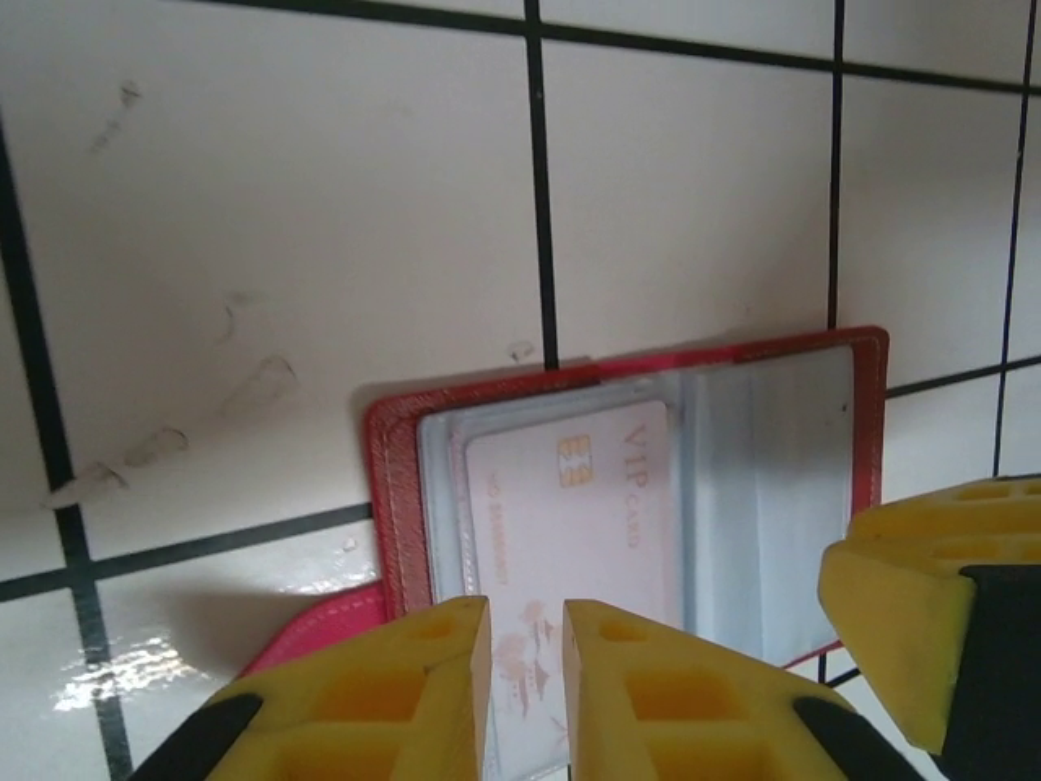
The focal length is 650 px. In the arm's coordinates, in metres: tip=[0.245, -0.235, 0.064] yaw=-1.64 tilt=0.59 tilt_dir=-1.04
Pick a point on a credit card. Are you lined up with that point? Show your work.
Credit card: at (570, 505)
Going straight down, the gripper lands at: (410, 526)
Gap right in the picture ≈ 0.038 m
Gap up in the picture ≈ 0.000 m
Picture right, in the arm's axes = (cos(yaw), sin(yaw)) = (cos(-1.64), sin(-1.64)) = (-0.069, -0.998)
Picture up, in the arm's axes = (-sin(yaw), cos(yaw)) = (0.998, -0.069)
Move = gap right × picture right + gap up × picture up = 0.038 × (-0.069, -0.998) + 0.000 × (0.998, -0.069) = (-0.003, -0.038) m
New position = tip + move = (0.245, -0.235) + (-0.003, -0.038) = (0.242, -0.273) m
Length of the move = √((-0.003)² + (-0.038)²) = 0.038 m
Lined up (within 0.02 m)? 0.038 ≥ 0.02, so no
